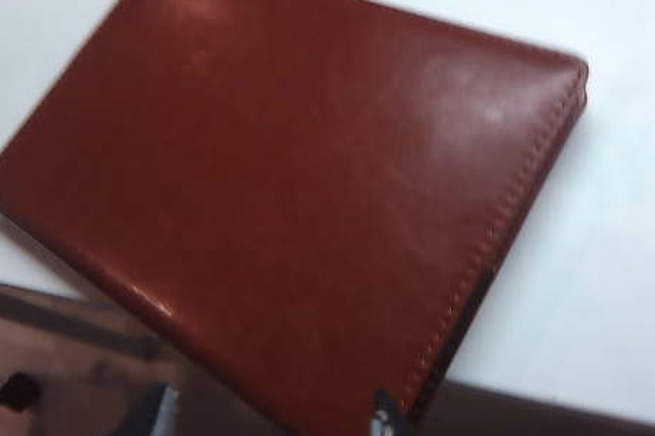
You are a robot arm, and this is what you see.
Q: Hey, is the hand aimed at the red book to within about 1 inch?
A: No.
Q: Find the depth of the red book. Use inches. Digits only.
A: 8.8
